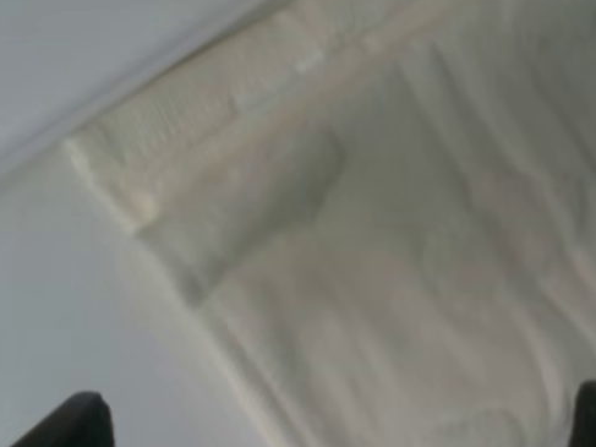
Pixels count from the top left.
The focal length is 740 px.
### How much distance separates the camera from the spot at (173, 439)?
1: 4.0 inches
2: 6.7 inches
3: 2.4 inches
2

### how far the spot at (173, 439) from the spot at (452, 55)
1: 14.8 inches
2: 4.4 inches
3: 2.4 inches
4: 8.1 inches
2

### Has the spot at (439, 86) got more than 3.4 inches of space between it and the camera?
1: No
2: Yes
2

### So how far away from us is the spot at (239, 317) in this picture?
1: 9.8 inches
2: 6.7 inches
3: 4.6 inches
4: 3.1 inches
2

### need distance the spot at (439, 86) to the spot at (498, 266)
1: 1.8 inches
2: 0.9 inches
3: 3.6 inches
1

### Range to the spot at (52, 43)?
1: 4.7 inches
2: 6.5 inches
2

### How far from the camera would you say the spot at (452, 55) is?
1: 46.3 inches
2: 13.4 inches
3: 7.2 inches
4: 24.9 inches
3

